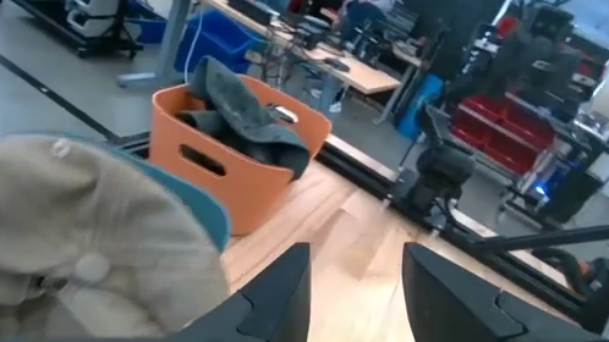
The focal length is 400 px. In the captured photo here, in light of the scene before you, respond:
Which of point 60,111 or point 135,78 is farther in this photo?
point 135,78

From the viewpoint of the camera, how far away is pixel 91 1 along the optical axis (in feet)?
9.099

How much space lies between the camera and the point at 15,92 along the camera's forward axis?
2.204 metres

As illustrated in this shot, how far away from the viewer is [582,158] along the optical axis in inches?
148.95

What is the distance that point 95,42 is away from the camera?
2.960m

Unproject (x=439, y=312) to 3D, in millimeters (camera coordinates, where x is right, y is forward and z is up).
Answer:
(27, 77, -28)

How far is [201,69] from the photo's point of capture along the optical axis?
1.743 feet

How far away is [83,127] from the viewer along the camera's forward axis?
2.179 metres

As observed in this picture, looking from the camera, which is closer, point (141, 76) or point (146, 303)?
point (146, 303)

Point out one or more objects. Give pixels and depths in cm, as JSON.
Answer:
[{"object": "tan hat", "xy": [50, 241], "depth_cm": 20.5}]

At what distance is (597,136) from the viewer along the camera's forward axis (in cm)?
371.7

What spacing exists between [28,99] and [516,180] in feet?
15.199

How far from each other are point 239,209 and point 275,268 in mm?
392

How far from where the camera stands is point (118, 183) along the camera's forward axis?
0.681ft

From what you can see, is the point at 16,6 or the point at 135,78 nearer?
the point at 135,78

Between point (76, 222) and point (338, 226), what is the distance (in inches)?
17.93

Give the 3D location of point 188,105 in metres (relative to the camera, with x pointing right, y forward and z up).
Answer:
(-0.154, 0.543, 0.087)

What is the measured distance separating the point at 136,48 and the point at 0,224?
3.512 meters
